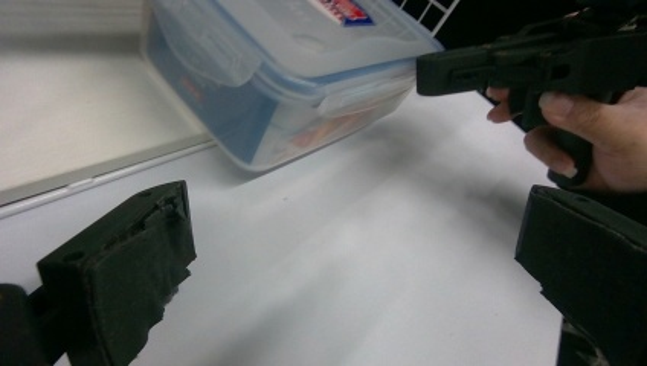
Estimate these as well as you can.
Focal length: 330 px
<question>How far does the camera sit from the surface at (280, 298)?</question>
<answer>16.2 cm or so.</answer>
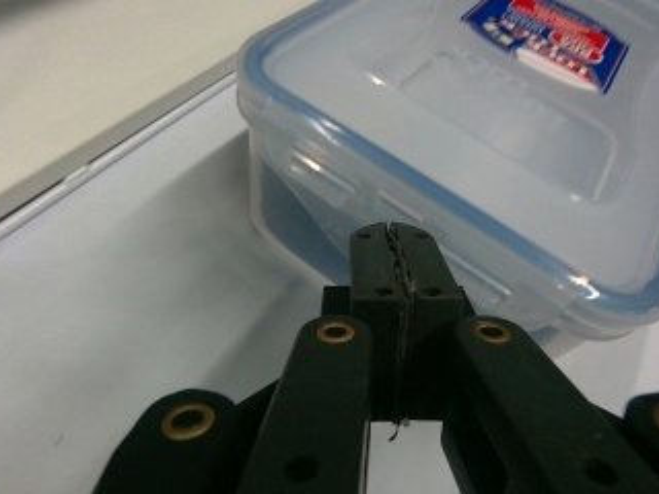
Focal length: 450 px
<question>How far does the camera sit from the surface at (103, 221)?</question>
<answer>16.1 cm or so.</answer>
